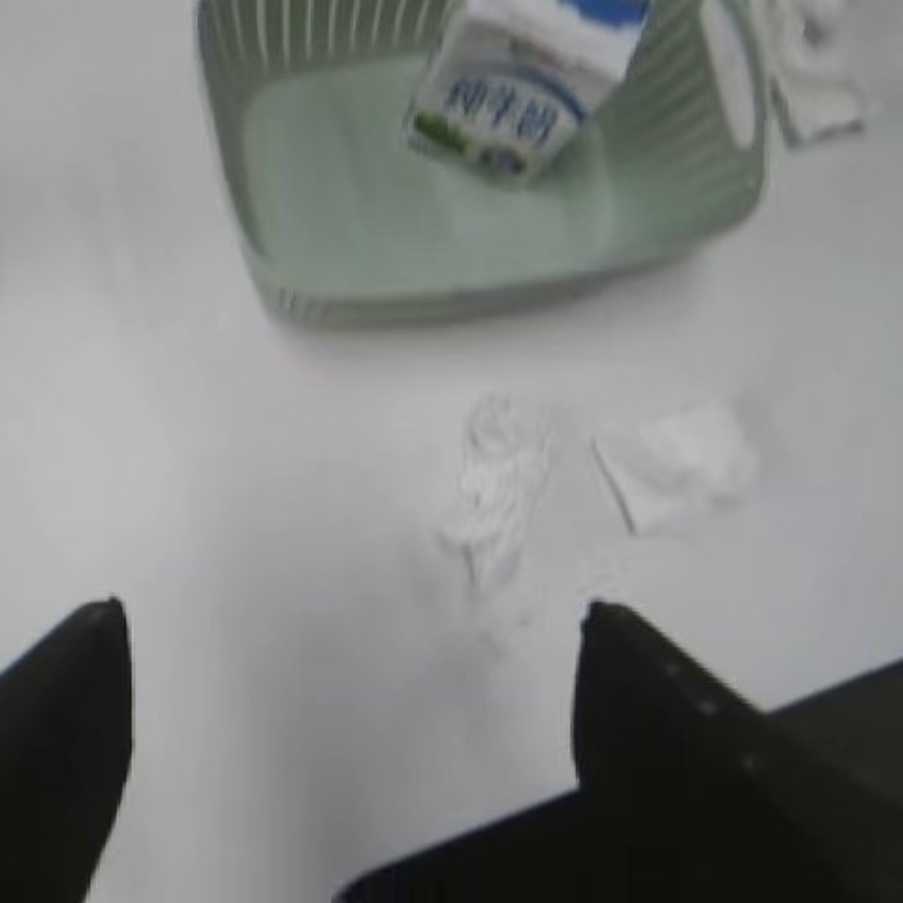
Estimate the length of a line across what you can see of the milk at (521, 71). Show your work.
True span ≈ 6.3 cm
Endpoints: (443, 43), (602, 101)
Span in pixels = √((602 - 443)² + (101 - 43)²) = 169 px
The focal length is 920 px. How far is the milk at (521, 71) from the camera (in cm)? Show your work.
Distance from the camera = focal length × true span / span in pixels = 920 × 6.3 / 169 = 34.3 cm
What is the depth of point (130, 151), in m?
0.412
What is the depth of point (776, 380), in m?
0.427
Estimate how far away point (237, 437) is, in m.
0.399
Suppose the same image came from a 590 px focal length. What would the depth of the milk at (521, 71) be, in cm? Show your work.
Distance from the camera = focal length × true span / span in pixels = 590 × 6.3 / 169 = 22.0 cm
